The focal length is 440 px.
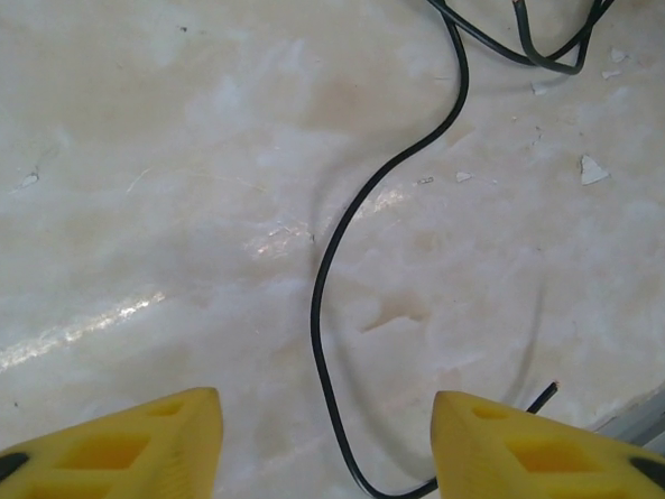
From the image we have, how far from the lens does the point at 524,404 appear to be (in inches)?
6.99

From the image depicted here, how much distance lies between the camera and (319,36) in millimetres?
165

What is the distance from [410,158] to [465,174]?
0.079 ft

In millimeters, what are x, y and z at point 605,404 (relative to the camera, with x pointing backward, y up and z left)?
(-187, -66, -115)

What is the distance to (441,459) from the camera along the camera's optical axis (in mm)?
88

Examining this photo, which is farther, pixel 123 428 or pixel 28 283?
pixel 28 283

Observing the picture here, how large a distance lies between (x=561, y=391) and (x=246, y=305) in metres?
0.134

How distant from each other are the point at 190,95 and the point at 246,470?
0.129 meters

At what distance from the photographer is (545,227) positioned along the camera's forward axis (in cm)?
18.5

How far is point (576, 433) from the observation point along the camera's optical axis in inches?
2.82

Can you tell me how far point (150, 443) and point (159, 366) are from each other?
0.080m

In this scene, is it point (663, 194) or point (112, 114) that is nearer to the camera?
point (112, 114)

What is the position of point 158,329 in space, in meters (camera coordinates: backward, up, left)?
(-0.143, -0.026, 0.057)

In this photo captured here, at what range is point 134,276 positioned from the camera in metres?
0.142

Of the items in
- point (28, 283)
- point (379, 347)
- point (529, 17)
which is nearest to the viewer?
point (28, 283)

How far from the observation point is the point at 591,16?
19.7 cm

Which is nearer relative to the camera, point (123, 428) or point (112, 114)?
point (123, 428)

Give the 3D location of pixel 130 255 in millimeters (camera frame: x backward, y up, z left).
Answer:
(-142, -2, 66)

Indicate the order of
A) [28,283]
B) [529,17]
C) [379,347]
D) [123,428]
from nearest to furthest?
[123,428] → [28,283] → [379,347] → [529,17]

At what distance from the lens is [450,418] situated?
0.083 meters

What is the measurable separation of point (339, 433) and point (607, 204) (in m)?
0.150

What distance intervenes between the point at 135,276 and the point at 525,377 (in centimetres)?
15.3

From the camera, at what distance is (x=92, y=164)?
5.56 inches
